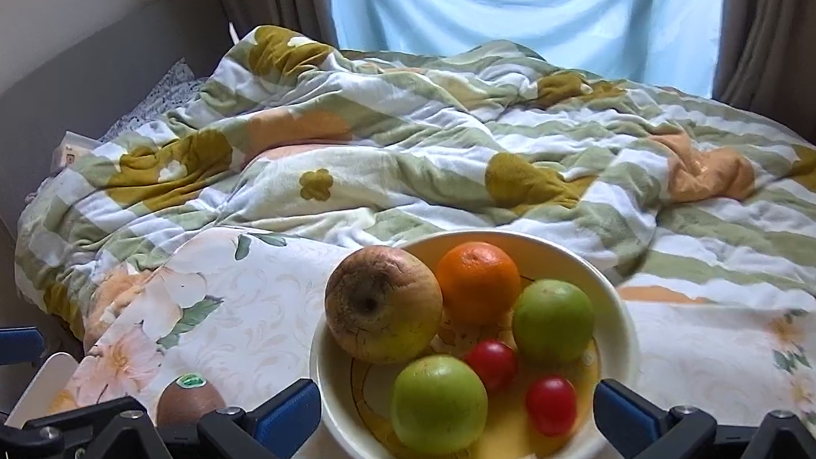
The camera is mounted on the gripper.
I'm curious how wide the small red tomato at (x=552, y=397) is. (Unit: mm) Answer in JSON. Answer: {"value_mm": 27}
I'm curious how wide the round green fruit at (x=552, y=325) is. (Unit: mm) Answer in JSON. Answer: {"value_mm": 49}
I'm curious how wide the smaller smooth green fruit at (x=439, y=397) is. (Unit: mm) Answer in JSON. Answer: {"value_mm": 49}
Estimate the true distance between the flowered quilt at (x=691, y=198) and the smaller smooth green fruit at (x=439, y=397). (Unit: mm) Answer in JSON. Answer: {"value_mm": 660}
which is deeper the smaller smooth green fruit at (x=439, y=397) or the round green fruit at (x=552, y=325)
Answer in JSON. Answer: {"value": "round green fruit"}
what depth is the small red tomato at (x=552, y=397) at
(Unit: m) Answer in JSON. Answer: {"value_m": 0.231}
